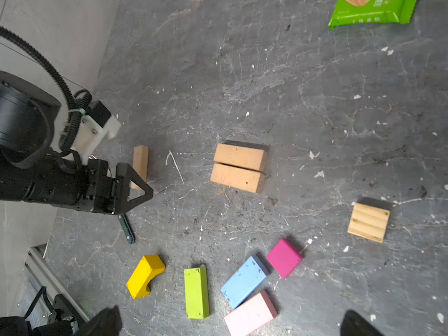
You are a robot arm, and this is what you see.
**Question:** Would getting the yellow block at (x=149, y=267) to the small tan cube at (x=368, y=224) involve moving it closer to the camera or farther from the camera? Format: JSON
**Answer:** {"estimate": "closer"}

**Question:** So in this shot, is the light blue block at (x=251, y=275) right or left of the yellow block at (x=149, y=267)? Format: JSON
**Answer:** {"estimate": "right"}

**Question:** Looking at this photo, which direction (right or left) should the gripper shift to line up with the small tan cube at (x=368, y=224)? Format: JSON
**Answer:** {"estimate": "right"}

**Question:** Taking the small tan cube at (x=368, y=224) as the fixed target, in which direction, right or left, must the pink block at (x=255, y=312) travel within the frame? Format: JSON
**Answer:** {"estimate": "right"}

